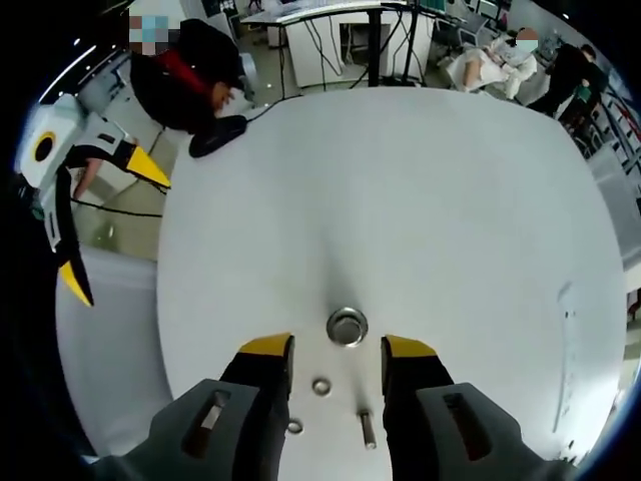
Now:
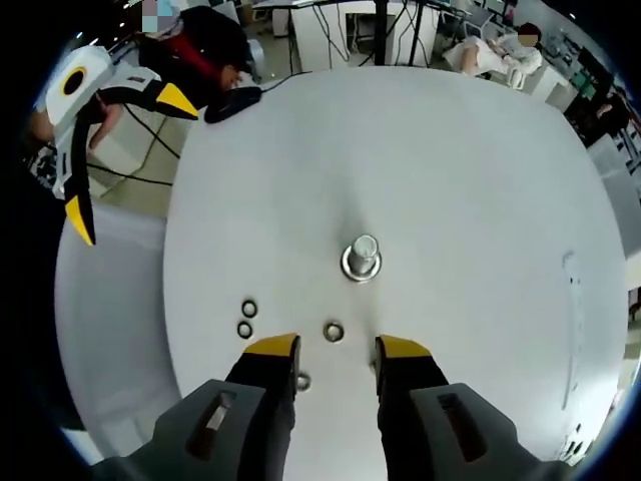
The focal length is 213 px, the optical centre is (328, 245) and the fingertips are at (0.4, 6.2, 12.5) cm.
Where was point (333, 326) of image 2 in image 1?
[320, 381]
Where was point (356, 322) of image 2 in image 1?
[343, 378]
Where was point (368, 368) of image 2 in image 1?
[355, 416]
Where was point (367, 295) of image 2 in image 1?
[353, 356]
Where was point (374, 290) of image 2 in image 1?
[360, 350]
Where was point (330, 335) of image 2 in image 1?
[318, 389]
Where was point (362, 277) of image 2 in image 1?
[348, 342]
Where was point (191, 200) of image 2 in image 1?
[179, 245]
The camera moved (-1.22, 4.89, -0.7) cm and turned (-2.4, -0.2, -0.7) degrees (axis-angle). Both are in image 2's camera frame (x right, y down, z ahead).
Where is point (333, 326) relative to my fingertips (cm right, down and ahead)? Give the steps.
Same point in image 1: (320, 381)
Lens distortion: too large to triangulate
Depth by eye ≈ 18.8 cm
Right of the camera ≈ 0.5 cm
Down from the camera ≈ 7.5 cm
From the fingertips = (right, down, depth) − fingertips = (0.5, 7.5, 18.8) − (0.4, 6.2, 12.5) = (0.1, 1.3, 6.3) cm
Is that point where the fingertips would close? no
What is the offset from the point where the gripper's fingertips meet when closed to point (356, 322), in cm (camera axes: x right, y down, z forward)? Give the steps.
Same point in image 1: (343, 378)
Lens distortion: too large to triangulate
Depth by eye ≈ 18.7 cm
Right of the camera ≈ 2.6 cm
Down from the camera ≈ 7.1 cm
From the fingertips = (right, down, depth) − fingertips = (2.6, 7.1, 18.7) − (0.4, 6.2, 12.5) = (2.2, 0.9, 6.2) cm
Is that point where the fingertips would close? no
